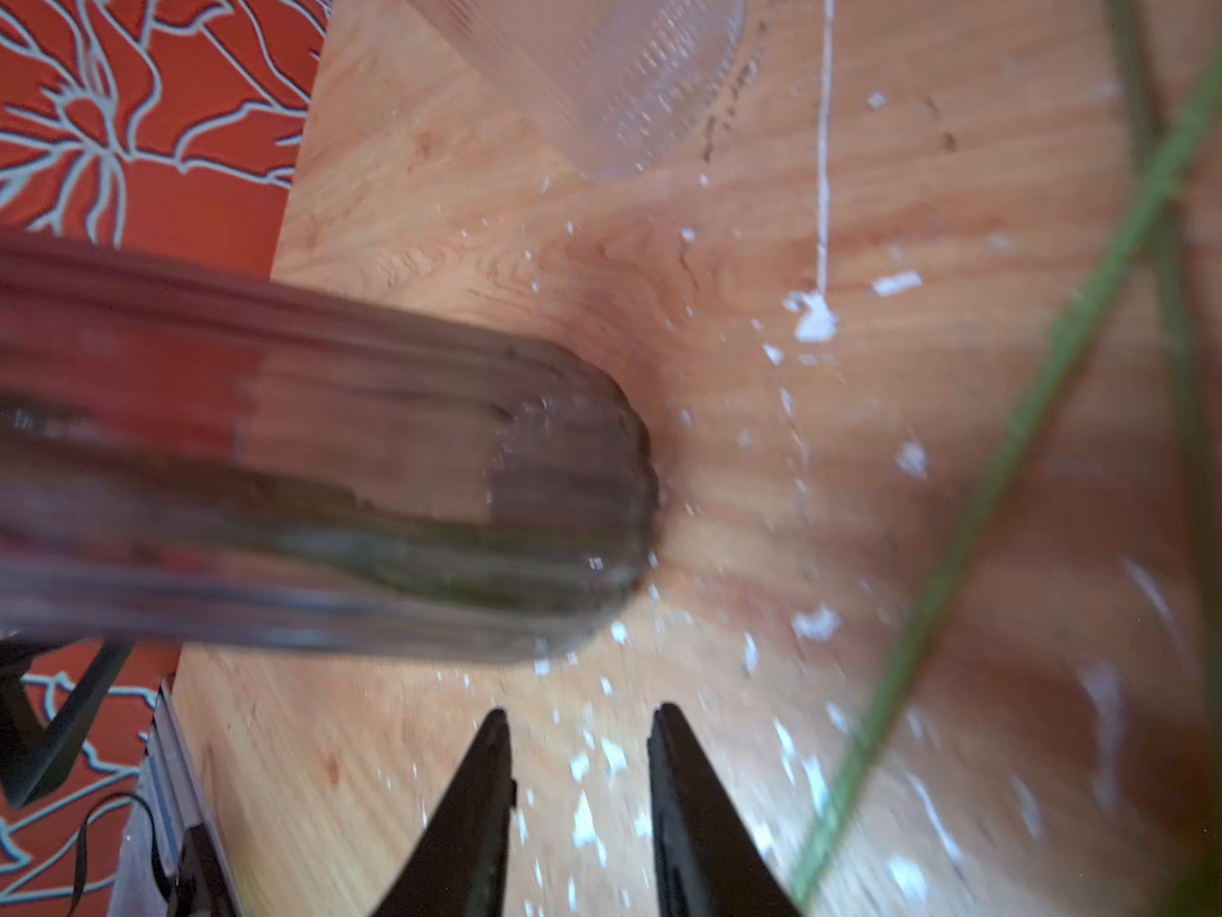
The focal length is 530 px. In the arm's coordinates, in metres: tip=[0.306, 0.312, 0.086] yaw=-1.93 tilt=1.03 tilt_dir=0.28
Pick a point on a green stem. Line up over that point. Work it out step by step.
Green stem: pixel (1079, 324)
Going straight down, the gripper lands at: (755, 686)
Error right in the image ≈ 0.080 m
Error up in the image ≈ 0.073 m
Image right, in the arm's axes = (cos(yaw), sin(yaw)) = (cos(-1.93), sin(-1.93)) = (-0.352, -0.936)
Image up, in the arm's axes = (-sin(yaw), cos(yaw)) = (0.936, -0.352)
Move = error right * image right + error up * image up = 0.080 * (-0.352, -0.936) + 0.073 * (0.936, -0.352) = (0.040, -0.101) m
Goal = tip + move = (0.306, 0.312) + (0.040, -0.101) = (0.346, 0.211) m
Distance to move = sqrt(0.040^2 + (-0.101)^2) = 0.109 m
Lined up already (within 0.02 m)? 0.109 >= 0.02, so no
